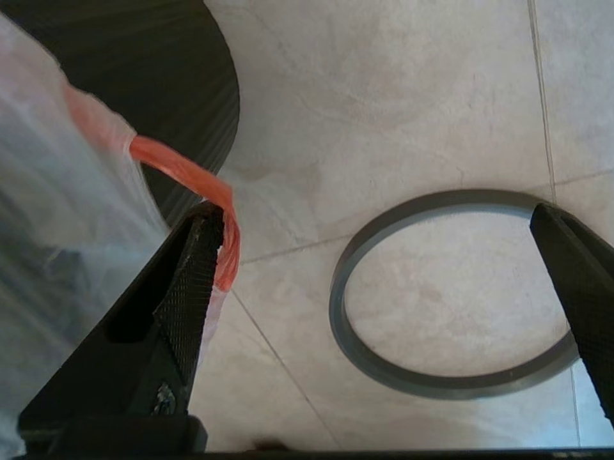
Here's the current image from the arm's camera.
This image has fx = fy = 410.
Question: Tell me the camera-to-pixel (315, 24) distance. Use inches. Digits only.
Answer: 10.1

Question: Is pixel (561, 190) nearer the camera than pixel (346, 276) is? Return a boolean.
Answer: True

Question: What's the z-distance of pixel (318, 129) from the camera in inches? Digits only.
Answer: 11.5

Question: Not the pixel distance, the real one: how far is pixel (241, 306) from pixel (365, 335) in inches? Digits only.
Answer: 5.0

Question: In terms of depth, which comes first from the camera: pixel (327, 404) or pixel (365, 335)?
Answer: pixel (365, 335)

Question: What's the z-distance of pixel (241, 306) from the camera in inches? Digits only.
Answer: 16.0

